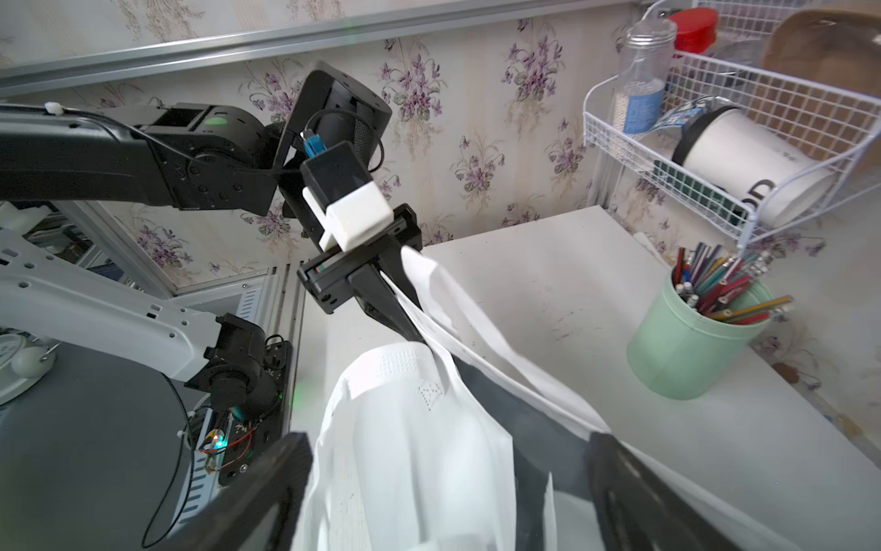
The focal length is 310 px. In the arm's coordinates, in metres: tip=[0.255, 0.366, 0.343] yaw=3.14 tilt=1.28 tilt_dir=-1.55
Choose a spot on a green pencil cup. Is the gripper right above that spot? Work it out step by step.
Green pencil cup: pixel (683, 347)
Going straight down, the gripper lands: below the picture
Error right in the picture ≈ 0.268 m
Error up in the picture ≈ 0.182 m
Picture right, in the arm's axes = (cos(yaw), sin(yaw)) = (cos(3.14), sin(3.14)) = (-1.000, 0.002)
Picture up, in the arm's axes = (-sin(yaw), cos(yaw)) = (-0.002, -1.000)
Move = error right × picture right + error up × picture up = 0.268 × (-1.000, 0.002) + 0.182 × (-0.002, -1.000) = (-0.268, -0.181) m
Target = tip + move = (0.255, 0.366) + (-0.268, -0.181) = (-0.013, 0.185) m
Distance to move = √((-0.268)² + (-0.181)²) = 0.323 m
Lined up (within 0.02 m)? 0.323 ≥ 0.02, so no
